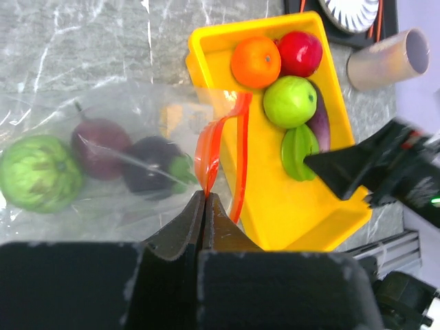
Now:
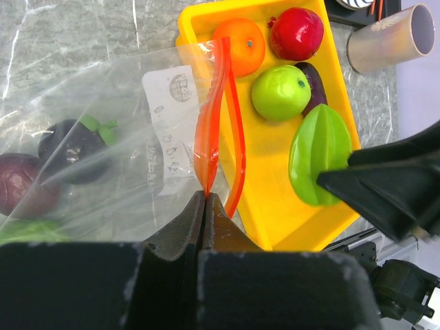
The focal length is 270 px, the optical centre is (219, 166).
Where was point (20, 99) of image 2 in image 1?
[45, 108]
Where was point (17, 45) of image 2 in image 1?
[45, 60]
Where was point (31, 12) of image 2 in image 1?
[59, 32]
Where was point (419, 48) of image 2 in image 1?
[415, 68]
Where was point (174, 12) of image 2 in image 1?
[185, 33]
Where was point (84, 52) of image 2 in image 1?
[103, 67]
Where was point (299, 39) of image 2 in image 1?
[299, 59]
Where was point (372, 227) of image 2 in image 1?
[374, 240]
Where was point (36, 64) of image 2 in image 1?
[60, 77]
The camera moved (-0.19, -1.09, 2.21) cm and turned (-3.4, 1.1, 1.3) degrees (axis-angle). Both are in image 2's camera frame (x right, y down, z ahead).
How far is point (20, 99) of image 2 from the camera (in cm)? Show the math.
In image 1: (45, 108)
Lens distortion: small
Without the rotation = (45, 108) rotated by (3.4, -1.1, -1.3) degrees = (33, 94)
Disparity in x = 33 − 20 = 13 px
Pixels from centre = 33 − 219 = -186 px
Depth = (focal length × move right − pixels from centre × move ahead) ÷ disparity = (270 × (-0.19) − (-186) × 2.21) ÷ 13 = (-51.3 − (-411.06)) ÷ 13 = 359.76 ÷ 13 = 27.7 cm
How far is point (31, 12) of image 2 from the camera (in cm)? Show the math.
In image 1: (59, 32)
Lens distortion: small
Without the rotation = (59, 32) rotated by (3.4, -1.1, -1.3) degrees = (43, 14)
Disparity in x = 43 − 31 = 12 px
Pixels from centre = 43 − 219 = -176 px
Depth = (focal length × move right − pixels from centre × move ahead) ÷ disparity = (270 × (-0.19) − (-176) × 2.21) ÷ 12 = (-51.3 − (-388.96)) ÷ 12 = 337.66 ÷ 12 = 28.1 cm
